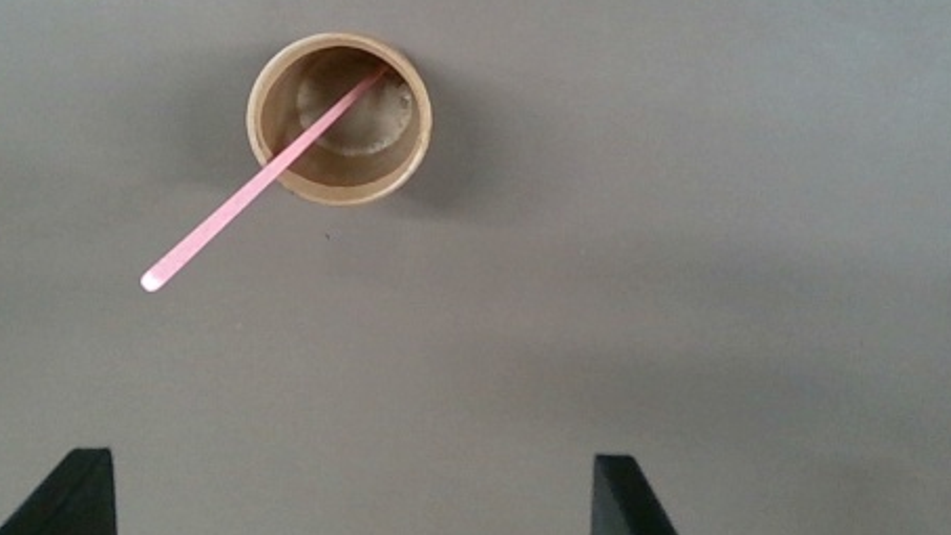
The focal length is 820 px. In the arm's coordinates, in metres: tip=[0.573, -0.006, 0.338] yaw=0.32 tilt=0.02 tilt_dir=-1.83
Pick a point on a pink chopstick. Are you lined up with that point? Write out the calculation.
Pink chopstick: at (248, 194)
Where the gripper would land: (397, 201)
Error right in the picture ≈ -0.057 m
Error up in the picture ≈ 0.031 m
Picture right, in the arm's axes = (cos(yaw), sin(yaw)) = (cos(0.32), sin(0.32)) = (0.949, 0.315)
Picture up, in the arm's axes = (-sin(yaw), cos(yaw)) = (-0.315, 0.949)
Move = error right × picture right + error up × picture up = -0.057 × (0.949, 0.315) + 0.031 × (-0.315, 0.949) = (-0.064, 0.011) m
Goal = tip + move = (0.573, -0.006) + (-0.064, 0.011) = (0.509, 0.005) m
Length of the move = √((-0.064)² + 0.011²) = 0.065 m
Lined up (within 0.02 m)? 0.065 ≥ 0.02, so no
